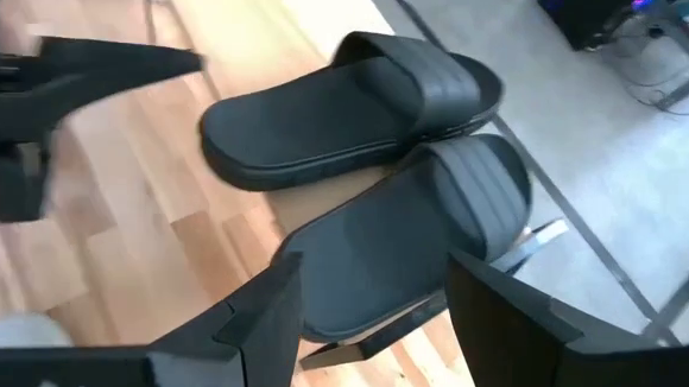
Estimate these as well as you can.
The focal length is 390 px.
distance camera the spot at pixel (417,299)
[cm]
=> Around 24.6 cm.
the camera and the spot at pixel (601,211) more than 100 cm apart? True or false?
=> True
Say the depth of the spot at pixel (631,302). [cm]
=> The camera is 170.9 cm from the spot at pixel (631,302).
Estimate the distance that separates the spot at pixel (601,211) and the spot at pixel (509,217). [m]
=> Estimated: 2.000 m.
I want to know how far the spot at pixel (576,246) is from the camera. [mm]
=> Somewhere near 1747 mm.
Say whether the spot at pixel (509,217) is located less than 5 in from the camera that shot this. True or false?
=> False
